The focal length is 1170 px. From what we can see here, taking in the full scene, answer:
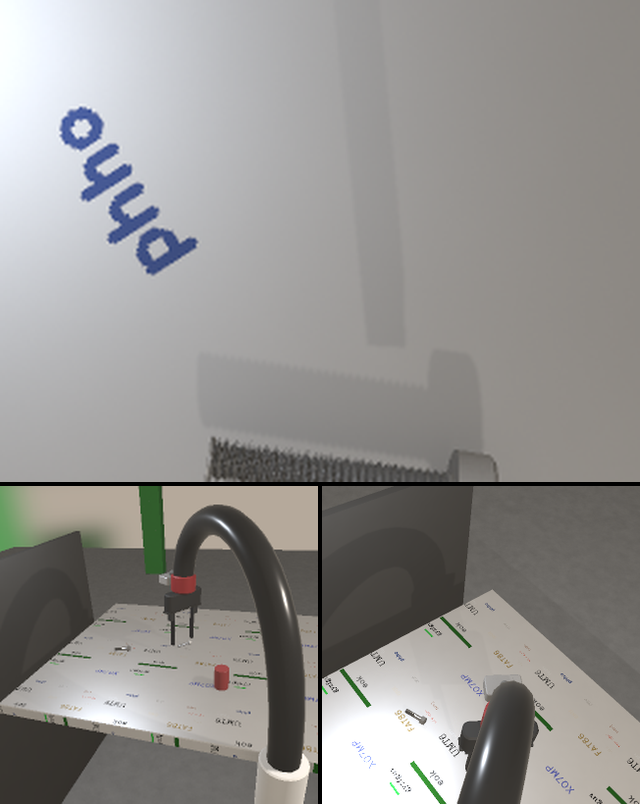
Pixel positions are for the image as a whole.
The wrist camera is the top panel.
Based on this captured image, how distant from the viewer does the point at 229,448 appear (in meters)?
0.194

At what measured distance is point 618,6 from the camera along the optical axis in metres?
0.203

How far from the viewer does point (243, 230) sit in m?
0.202

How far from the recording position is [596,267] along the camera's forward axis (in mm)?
203

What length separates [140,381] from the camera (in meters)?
0.201
